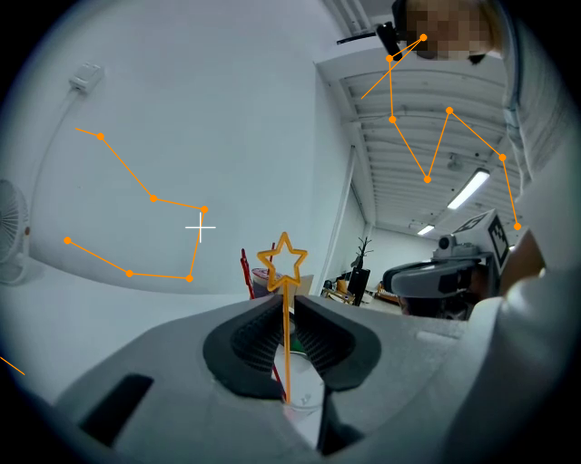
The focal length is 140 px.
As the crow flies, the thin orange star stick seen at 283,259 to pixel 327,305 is 32 inches.
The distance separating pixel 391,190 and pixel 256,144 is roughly 127 inches.
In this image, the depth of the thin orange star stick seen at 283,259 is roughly 34 inches.
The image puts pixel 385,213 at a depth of 153 inches.
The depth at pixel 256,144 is 22 inches.
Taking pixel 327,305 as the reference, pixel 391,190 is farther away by 101 inches.
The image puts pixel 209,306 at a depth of 12 inches.
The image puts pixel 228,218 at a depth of 21 inches.
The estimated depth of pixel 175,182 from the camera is 13 inches.
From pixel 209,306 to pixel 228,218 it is 13 inches.
